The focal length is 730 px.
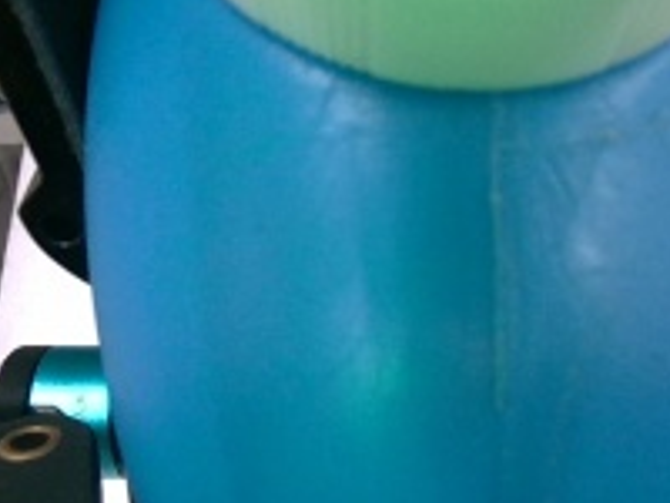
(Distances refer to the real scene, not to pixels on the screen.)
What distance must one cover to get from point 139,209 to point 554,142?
2.8cm

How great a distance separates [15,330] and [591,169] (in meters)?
0.310

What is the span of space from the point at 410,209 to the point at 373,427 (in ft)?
0.047

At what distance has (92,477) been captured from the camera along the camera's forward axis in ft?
0.186

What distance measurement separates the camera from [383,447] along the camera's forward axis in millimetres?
47

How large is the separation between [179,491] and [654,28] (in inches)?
1.78

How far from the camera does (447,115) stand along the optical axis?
4.5cm

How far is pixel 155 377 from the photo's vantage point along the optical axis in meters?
0.053

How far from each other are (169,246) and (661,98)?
3.3 centimetres

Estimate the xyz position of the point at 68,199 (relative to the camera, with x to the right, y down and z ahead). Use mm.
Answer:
(-25, -5, 68)

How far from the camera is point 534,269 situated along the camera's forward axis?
0.046 meters

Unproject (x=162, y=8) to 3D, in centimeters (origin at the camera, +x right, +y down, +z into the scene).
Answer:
(-1.1, -1.6, 4.8)

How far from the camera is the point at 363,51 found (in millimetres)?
45

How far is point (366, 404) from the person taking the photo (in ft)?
0.154

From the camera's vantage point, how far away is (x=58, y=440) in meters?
0.061

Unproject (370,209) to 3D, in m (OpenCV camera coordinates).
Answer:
(0.002, -0.003, 0.045)

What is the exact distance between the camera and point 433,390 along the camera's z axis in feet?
0.152
